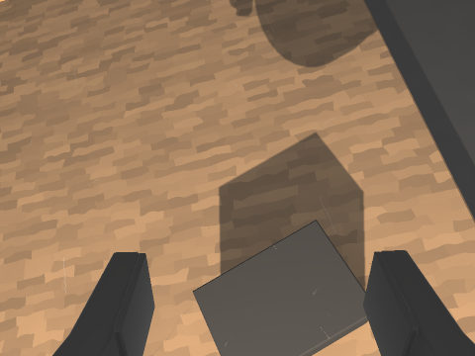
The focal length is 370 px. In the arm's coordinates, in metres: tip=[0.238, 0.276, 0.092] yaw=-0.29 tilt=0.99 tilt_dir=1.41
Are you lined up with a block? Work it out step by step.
Block: at (284, 299)
Spot straight below the gripper: (290, 320)
Error right in the image ≈ -0.003 m
Error up in the image ≈ 0.011 m
Image right, in the arm's axes = (cos(yaw), sin(yaw)) = (cos(-0.29), sin(-0.29)) = (0.958, -0.286)
Image up, in the arm's axes = (-sin(yaw), cos(yaw)) = (0.286, 0.958)
Move = error right · image right + error up · image up = -0.003 · (0.958, -0.286) + 0.011 · (0.286, 0.958) = (0.000, 0.011) m
New position = tip + move = (0.238, 0.276) + (0.000, 0.011) = (0.238, 0.287) m
Length of the move = √(0.000² + 0.011²) = 0.011 m
Lined up (within 0.02 m)? 0.011 < 0.02, so yes
